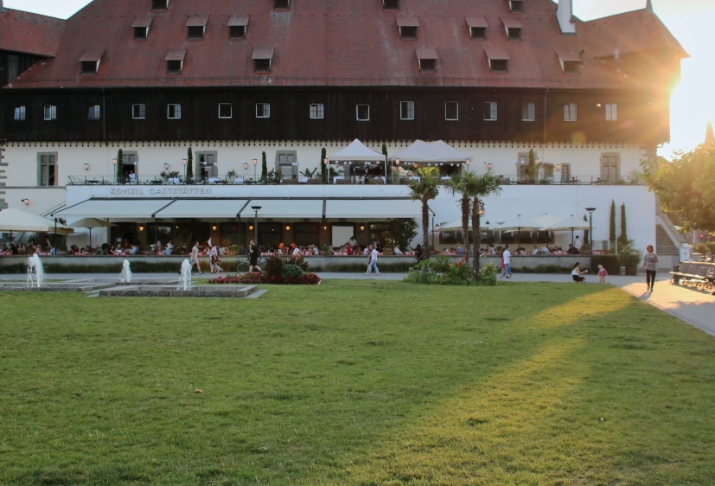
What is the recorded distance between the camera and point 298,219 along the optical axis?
125 feet

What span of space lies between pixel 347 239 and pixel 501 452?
114 feet

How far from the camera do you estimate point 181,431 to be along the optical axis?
267 inches

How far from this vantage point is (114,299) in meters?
18.7

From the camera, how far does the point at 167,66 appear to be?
43578mm

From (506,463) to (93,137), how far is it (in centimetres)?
4149

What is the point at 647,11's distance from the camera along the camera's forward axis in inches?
1864

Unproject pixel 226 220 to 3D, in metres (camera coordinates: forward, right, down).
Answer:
(39.86, -6.93, -1.22)

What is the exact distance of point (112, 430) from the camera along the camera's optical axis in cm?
683

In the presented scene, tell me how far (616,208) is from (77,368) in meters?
37.5

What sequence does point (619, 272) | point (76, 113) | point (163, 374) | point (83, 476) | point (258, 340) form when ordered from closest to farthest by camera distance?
point (83, 476)
point (163, 374)
point (258, 340)
point (619, 272)
point (76, 113)

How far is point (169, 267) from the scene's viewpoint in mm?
32983

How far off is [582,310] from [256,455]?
1267 centimetres

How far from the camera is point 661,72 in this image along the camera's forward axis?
4611cm

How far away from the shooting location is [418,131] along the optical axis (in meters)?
43.4

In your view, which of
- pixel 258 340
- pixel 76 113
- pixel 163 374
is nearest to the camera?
pixel 163 374

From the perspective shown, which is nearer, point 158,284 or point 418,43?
point 158,284

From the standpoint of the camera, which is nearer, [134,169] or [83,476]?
[83,476]

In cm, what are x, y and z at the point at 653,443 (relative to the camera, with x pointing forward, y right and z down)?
(665, 255, 172)

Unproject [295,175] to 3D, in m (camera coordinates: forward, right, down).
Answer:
(42.67, -3.52, -3.84)

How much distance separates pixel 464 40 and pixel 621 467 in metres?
42.4

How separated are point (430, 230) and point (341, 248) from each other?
238 inches

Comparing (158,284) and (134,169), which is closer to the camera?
(158,284)
